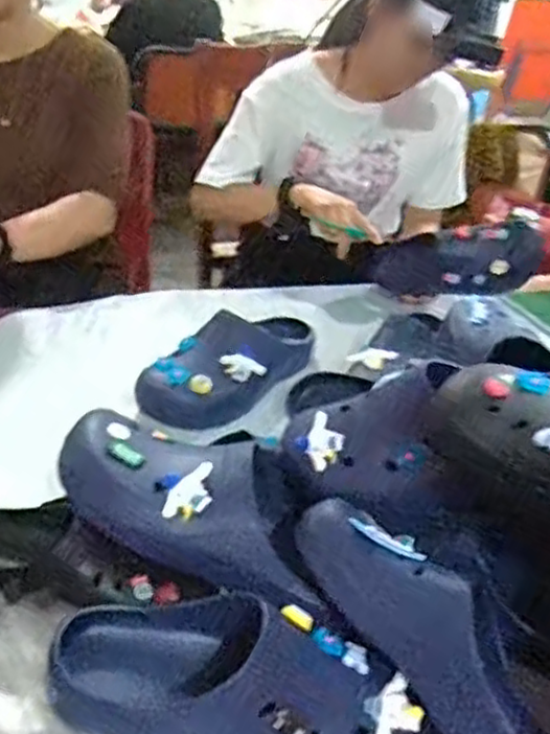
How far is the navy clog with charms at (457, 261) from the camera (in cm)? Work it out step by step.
Opposite edges: (371, 280), (544, 247)
Real size ≈ 26.7 cm
Size in the image = √((544 - 371)² + (280 - 247)²) = 176 px
Focal length ≈ 760 px
Depth = focal length × real size / size in the image = 760 × 26.7 / 176 = 115.3 cm
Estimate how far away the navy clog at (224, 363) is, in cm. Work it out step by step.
Opposite edges: (159, 423), (296, 318)
Real size ≈ 21.9 cm
Size in the image = √((296 - 159)² + (423 - 318)²) = 173 px
Depth = focal length × real size / size in the image = 760 × 21.9 / 173 = 96.2 cm
